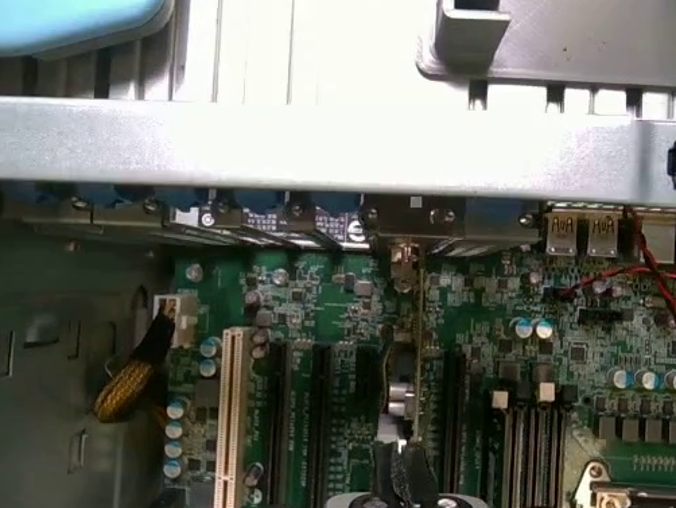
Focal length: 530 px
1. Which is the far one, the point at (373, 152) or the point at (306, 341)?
the point at (306, 341)
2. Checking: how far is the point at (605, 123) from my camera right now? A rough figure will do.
10 centimetres
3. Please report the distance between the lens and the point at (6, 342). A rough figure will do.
16 centimetres
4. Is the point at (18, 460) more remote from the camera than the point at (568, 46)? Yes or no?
no
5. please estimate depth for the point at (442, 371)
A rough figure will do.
25 centimetres
